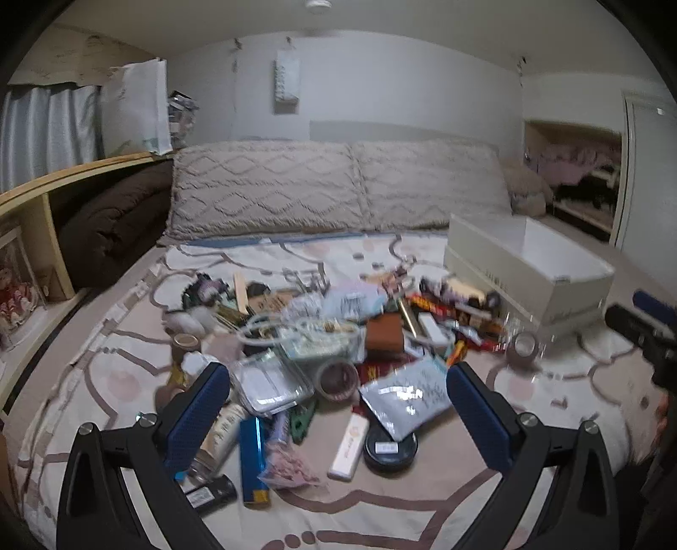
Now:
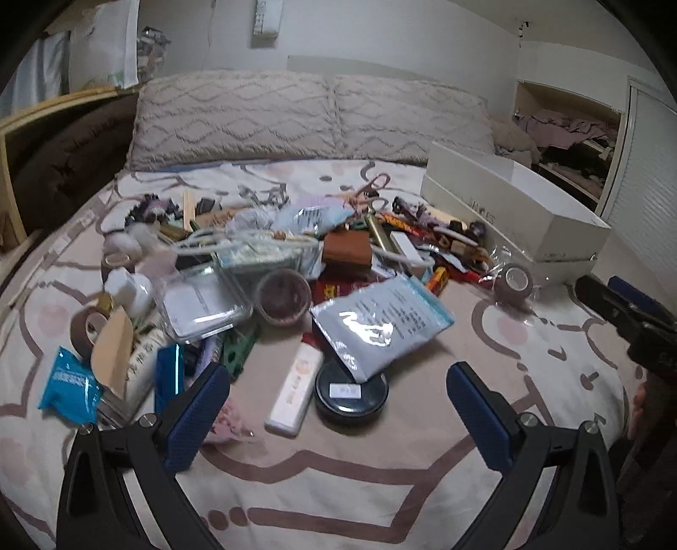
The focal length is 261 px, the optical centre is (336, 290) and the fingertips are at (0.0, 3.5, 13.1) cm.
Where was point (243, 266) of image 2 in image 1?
[306, 358]
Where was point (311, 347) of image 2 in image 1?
[360, 416]
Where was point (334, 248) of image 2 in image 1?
[373, 337]
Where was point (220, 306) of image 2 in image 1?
[286, 386]
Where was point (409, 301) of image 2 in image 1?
[433, 378]
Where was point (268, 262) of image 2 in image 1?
[325, 354]
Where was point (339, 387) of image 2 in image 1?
[382, 444]
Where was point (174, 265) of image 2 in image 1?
[242, 350]
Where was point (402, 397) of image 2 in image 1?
[428, 450]
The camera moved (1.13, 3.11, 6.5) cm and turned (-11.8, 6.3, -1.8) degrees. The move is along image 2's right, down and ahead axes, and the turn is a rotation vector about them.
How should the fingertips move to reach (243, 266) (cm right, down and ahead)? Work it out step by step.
Same point in image 1: (306, 358)
Lens distortion: too large to triangulate
Depth ≈ 18.5 cm
Right of the camera ≈ -6.9 cm
Down from the camera ≈ -1.8 cm
Offset = (right, down, depth) - fingertips = (-6.9, -1.8, 18.5) - (0.0, 3.5, 13.1) = (-6.9, -5.3, 5.4) cm
Between the fingers? no
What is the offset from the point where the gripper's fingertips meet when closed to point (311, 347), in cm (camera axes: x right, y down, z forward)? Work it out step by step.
Same point in image 1: (360, 416)
Lens distortion: too large to triangulate
Depth ≈ 18.7 cm
Right of the camera = (x - centre x) * depth / focal length = (311 - 336) * 18.7 / 261 = -1.8 cm
Down from the camera = (y - centre y) * depth / focal length = (347 - 290) * 18.7 / 261 = 4.1 cm
Offset = (right, down, depth) - fingertips = (-1.8, 4.1, 18.7) - (0.0, 3.5, 13.1) = (-1.8, 0.6, 5.6) cm
Between the fingers? no
